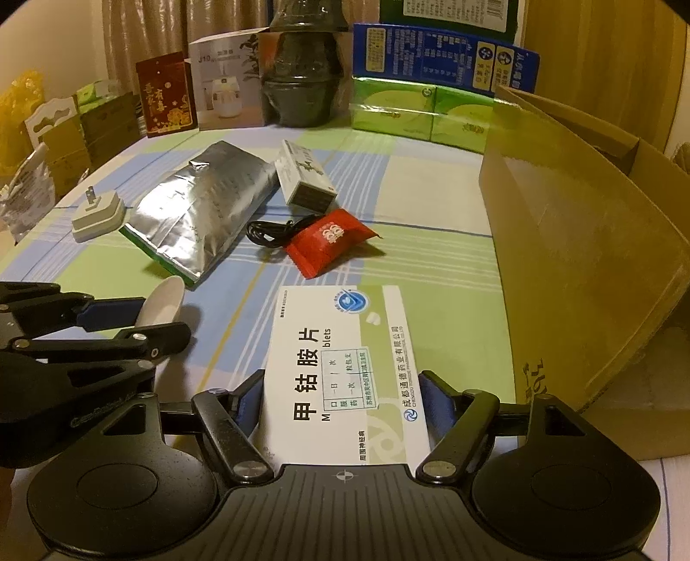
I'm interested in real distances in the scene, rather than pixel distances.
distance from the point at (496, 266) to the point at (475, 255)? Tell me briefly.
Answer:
Best guess: 2 centimeters.
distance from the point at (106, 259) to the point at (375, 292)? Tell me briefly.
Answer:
Best guess: 25 centimeters.
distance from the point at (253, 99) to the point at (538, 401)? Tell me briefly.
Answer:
Best guess: 56 centimeters.
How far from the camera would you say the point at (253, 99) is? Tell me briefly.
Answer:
Roughly 45 centimeters.
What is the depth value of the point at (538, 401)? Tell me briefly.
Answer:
The depth is 8 centimeters.
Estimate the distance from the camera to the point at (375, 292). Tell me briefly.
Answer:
It's about 16 centimeters away.
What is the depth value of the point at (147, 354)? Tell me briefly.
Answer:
The point at (147, 354) sits about 13 centimeters away.
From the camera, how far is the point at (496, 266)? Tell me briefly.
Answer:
The depth is 24 centimeters.
